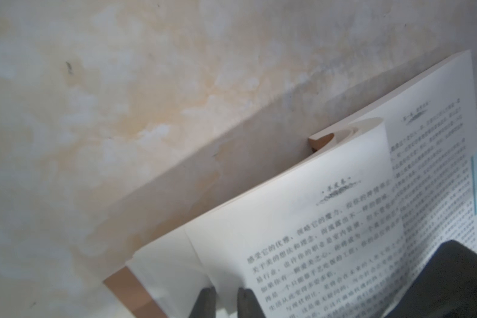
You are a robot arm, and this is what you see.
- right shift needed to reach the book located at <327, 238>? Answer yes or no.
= Yes.
